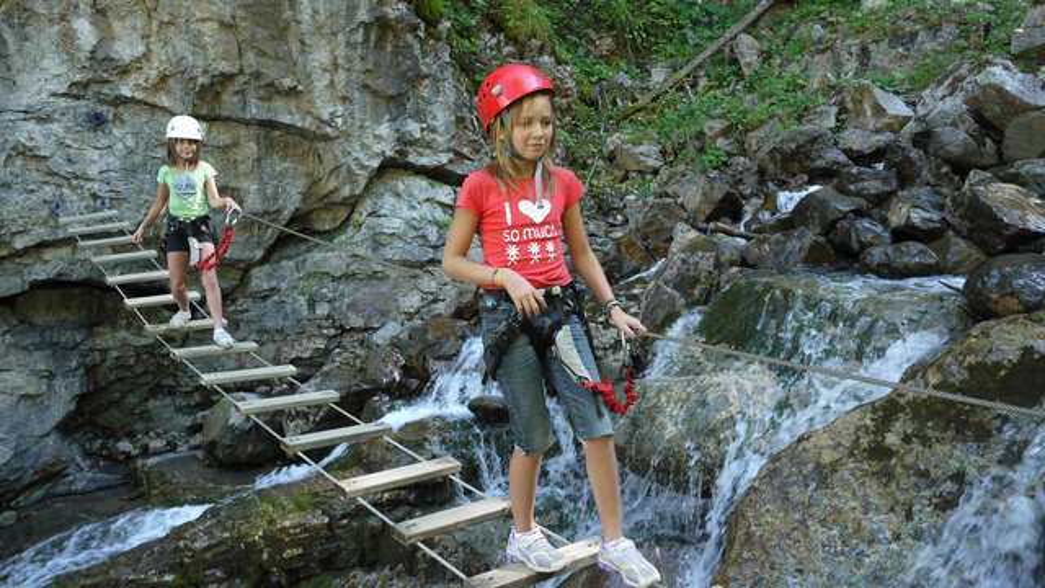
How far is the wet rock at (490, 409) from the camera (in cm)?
606.2
